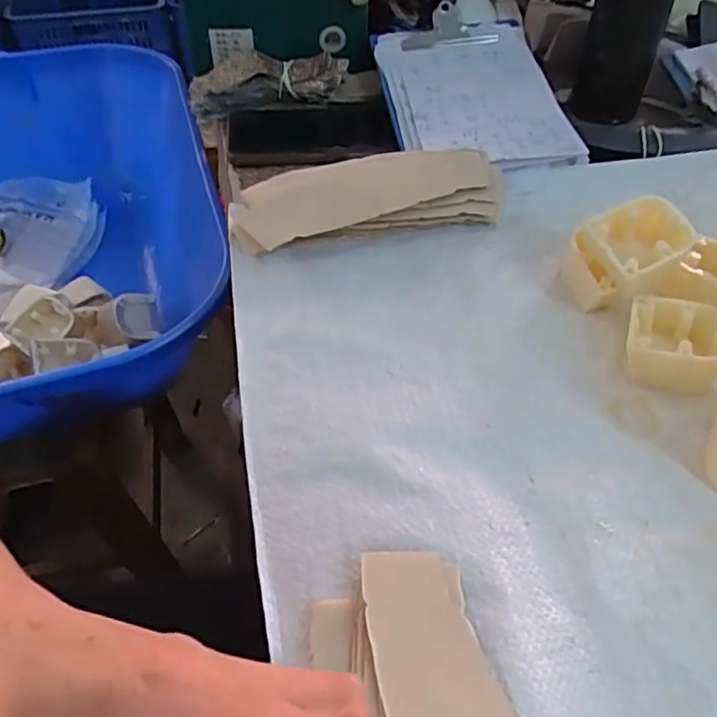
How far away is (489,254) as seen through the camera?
46.1 centimetres

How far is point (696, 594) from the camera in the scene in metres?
0.30

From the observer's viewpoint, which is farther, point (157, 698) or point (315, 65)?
point (315, 65)

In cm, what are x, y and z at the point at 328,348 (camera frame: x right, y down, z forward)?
(-1.8, -0.7, 40.2)

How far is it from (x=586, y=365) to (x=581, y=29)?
379 mm

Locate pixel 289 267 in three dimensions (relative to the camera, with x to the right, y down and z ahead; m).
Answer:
(-0.049, -0.065, 0.451)

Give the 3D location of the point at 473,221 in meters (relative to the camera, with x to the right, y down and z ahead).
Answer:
(0.088, -0.105, 0.477)

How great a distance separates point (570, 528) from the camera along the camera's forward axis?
1.073 feet

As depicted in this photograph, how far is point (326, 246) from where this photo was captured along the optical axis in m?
0.47

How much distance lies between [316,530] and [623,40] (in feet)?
1.72

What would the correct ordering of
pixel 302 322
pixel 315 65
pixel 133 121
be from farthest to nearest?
pixel 133 121, pixel 315 65, pixel 302 322

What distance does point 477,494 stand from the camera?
0.34m

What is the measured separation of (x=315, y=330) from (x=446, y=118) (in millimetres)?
249

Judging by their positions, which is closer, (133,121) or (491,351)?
(491,351)

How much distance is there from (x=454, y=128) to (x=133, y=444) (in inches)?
29.39

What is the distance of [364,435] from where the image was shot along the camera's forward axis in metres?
0.36

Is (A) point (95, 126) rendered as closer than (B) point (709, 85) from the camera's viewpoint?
No

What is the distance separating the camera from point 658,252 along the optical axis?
39.0 cm

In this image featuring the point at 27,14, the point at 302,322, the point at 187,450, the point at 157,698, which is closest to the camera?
the point at 157,698

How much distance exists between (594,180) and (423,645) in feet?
1.26

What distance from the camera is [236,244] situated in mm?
463

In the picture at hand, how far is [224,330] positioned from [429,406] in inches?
39.17

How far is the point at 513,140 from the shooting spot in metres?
0.53
